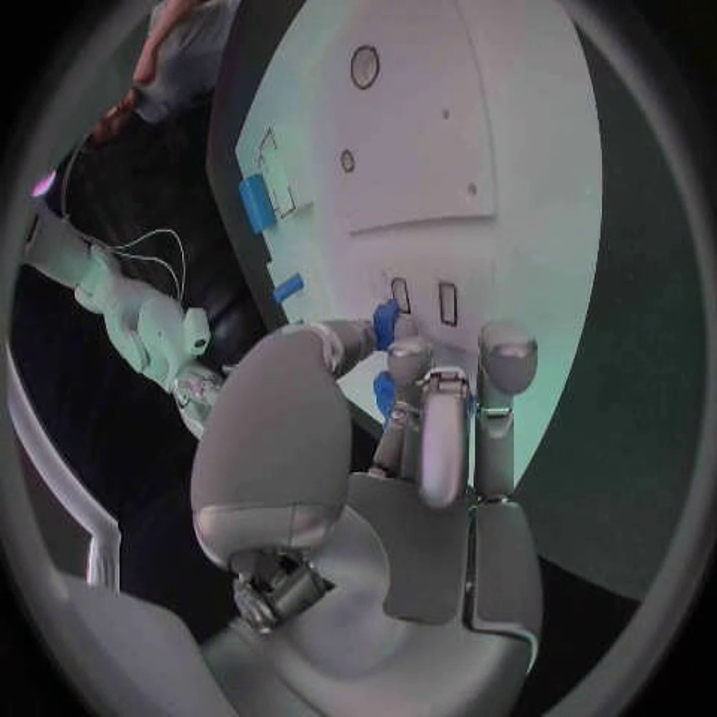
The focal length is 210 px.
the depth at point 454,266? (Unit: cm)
Roughly 10.5 cm from the viewpoint.
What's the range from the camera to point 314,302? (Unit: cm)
Close to 25.9 cm.
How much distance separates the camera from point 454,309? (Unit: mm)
Depth: 118 mm.
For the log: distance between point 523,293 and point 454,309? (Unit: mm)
It's about 43 mm.
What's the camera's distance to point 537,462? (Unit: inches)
About 4.9 in.
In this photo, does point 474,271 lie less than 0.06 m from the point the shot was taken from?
no
